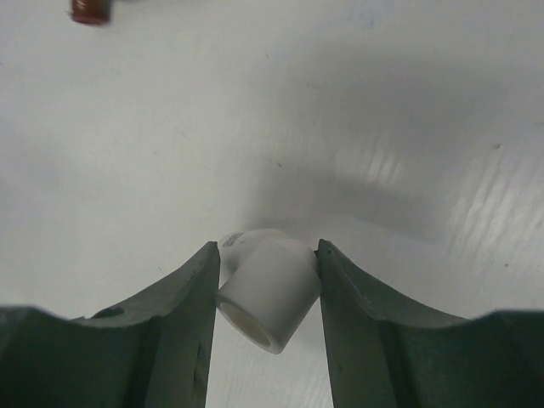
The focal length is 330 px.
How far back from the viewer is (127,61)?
0.694ft

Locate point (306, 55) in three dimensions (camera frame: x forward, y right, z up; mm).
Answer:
(164, 17, 76)

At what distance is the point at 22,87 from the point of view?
0.259 meters

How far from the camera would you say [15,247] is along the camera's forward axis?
291 mm

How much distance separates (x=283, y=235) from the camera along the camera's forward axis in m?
0.166

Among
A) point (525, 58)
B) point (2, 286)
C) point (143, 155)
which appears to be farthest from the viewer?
point (2, 286)

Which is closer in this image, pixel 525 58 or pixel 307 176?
pixel 525 58

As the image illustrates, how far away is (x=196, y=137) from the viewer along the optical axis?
0.197 metres

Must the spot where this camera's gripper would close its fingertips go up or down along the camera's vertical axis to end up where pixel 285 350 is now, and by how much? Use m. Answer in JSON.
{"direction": "down", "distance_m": 0.065}

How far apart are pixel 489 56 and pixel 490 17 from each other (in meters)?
0.015

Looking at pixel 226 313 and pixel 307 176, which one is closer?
pixel 226 313

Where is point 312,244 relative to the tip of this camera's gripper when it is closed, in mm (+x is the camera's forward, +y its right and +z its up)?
(26, 22, -1)

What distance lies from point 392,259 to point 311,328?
2.33 inches

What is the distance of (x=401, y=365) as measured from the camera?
5.7cm

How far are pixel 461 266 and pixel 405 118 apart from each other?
0.071 m

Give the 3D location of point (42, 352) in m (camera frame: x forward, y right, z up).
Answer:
(0.037, -0.026, -0.016)

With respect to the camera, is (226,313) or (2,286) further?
(2,286)

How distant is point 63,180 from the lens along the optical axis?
0.253 m

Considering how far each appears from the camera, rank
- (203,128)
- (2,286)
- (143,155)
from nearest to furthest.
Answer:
(203,128)
(143,155)
(2,286)

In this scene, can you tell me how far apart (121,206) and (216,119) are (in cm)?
9.8

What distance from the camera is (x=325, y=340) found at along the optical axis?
0.124 metres

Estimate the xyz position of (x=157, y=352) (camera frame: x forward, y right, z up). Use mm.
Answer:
(63, -22, -28)

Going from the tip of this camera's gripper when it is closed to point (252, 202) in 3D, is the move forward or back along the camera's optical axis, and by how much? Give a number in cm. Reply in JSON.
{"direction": "forward", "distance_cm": 3.7}

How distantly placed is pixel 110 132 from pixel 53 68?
7.3cm

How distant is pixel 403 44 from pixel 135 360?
0.156 m

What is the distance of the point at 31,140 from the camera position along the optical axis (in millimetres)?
262

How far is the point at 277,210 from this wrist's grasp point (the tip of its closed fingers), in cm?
3.6
